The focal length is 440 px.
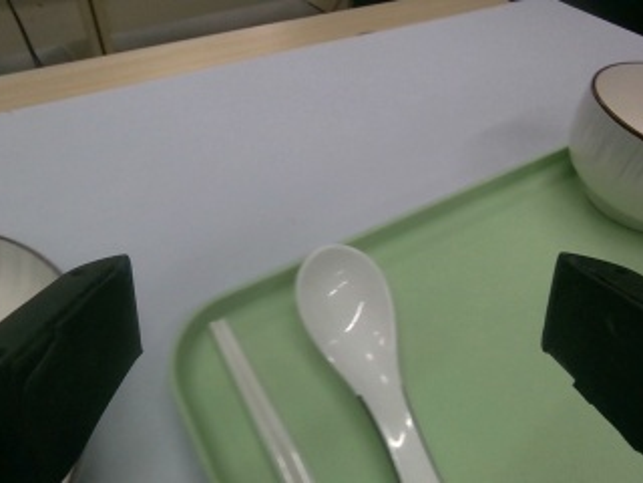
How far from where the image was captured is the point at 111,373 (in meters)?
0.077

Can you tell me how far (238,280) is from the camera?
0.216m

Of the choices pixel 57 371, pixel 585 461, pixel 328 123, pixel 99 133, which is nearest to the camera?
pixel 57 371

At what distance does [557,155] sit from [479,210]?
0.081 m

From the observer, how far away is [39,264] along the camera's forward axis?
0.175m

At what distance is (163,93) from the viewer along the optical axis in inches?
12.52

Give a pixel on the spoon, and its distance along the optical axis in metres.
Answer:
(356, 327), 0.190 metres

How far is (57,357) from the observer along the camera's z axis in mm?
62

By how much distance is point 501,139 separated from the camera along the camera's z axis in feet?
1.077

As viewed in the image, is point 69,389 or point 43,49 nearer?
point 69,389

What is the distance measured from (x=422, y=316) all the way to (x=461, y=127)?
0.181 meters

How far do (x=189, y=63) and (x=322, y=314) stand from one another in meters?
0.313

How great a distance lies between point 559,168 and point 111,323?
308 mm

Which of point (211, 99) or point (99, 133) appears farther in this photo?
point (211, 99)

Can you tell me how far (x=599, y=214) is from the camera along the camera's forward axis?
0.917 feet

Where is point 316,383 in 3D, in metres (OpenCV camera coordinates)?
(-0.002, 0.059, 0.182)

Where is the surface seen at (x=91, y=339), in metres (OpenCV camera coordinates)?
(-0.039, 0.016, 0.071)

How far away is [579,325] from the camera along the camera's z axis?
0.275 feet
